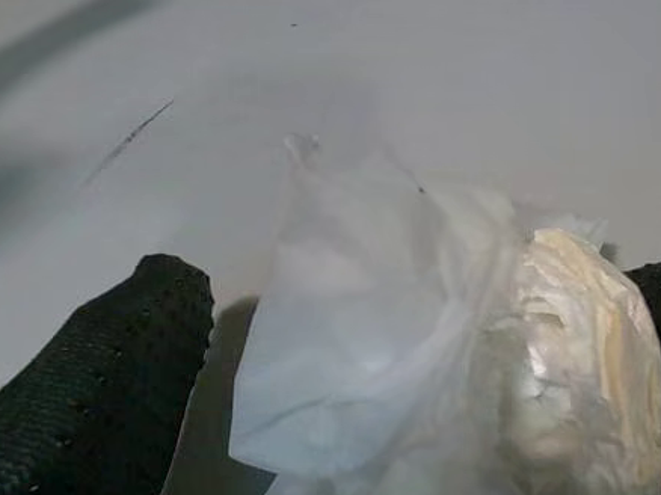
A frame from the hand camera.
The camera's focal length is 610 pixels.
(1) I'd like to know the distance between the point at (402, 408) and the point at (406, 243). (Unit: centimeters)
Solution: Straight line: 2.3 centimeters.
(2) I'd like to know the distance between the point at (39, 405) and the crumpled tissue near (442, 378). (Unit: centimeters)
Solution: Straight line: 4.4 centimeters.
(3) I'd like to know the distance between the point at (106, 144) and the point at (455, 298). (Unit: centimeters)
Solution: Straight line: 10.6 centimeters.
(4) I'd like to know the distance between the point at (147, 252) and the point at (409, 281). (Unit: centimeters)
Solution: Straight line: 6.6 centimeters.
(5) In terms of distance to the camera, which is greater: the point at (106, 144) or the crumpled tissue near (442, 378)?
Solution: The point at (106, 144), by depth.
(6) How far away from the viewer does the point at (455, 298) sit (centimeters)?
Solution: It's about 8.0 centimeters away.
